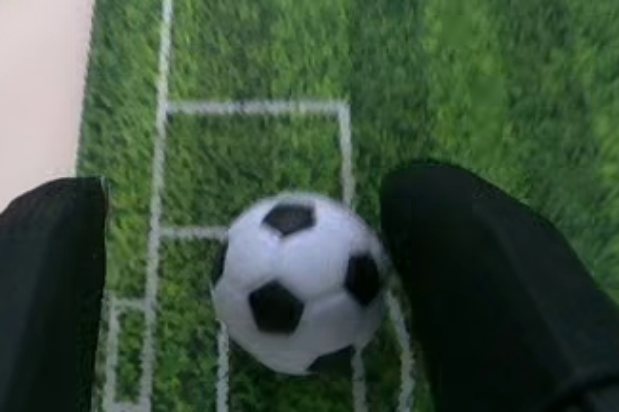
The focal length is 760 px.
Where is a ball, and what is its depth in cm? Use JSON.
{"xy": [301, 266], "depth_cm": 9.4}
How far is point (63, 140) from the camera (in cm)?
12.3
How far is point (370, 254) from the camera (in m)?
0.097
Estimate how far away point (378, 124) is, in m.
0.121
